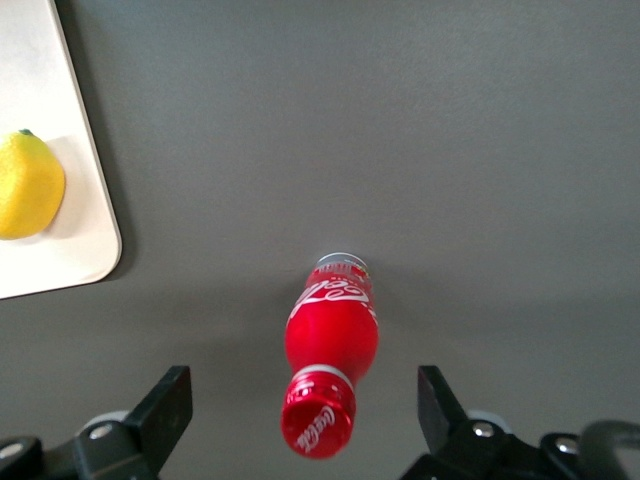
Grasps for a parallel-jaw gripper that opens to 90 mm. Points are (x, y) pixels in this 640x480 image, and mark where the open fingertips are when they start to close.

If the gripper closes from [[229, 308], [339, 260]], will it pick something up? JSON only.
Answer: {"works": false, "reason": "misses"}

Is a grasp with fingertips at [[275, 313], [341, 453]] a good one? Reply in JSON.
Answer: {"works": true}

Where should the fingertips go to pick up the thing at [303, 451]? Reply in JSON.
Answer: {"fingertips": [[265, 358], [383, 371]]}

